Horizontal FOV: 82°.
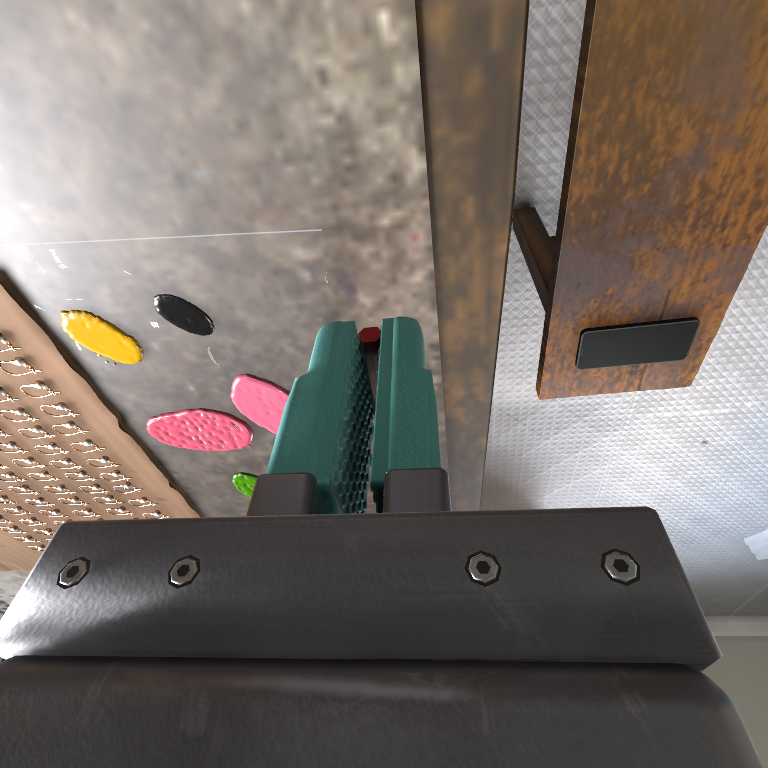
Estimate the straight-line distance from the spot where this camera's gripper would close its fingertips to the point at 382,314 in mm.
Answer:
43

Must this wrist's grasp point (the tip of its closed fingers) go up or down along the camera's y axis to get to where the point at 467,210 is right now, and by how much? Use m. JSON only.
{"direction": "up", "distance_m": 0.052}

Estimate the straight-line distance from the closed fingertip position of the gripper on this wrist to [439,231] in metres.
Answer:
0.05

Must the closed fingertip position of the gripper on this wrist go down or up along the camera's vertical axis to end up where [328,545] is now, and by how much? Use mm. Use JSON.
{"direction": "down", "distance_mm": 28}

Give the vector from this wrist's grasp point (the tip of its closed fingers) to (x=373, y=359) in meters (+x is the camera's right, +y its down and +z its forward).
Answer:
(-0.001, -0.003, -0.010)

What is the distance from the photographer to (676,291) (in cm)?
60.2

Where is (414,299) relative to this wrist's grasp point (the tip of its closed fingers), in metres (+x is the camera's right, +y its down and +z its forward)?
(0.013, -0.027, 0.032)

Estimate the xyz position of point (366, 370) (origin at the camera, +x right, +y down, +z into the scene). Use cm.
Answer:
(-0.5, -0.4, 12.6)

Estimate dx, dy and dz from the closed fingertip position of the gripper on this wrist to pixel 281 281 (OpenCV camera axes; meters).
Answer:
(-0.036, -0.033, 0.028)

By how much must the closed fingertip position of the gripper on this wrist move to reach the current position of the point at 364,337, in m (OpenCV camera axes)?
(-0.003, -0.008, -0.013)

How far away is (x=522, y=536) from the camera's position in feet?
0.20

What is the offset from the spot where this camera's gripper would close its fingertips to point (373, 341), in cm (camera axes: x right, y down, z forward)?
(-0.1, -0.7, -1.4)

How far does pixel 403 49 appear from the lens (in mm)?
111

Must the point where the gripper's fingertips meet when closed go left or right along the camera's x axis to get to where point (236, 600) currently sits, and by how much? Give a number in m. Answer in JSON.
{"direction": "left", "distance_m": 0.018}

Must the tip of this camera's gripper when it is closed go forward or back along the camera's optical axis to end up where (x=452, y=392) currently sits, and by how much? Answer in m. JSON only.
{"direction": "forward", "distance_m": 0.066}

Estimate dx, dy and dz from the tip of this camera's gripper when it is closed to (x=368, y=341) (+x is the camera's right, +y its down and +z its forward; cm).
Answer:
(-0.2, -0.7, -1.4)

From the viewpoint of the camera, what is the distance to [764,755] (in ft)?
6.80
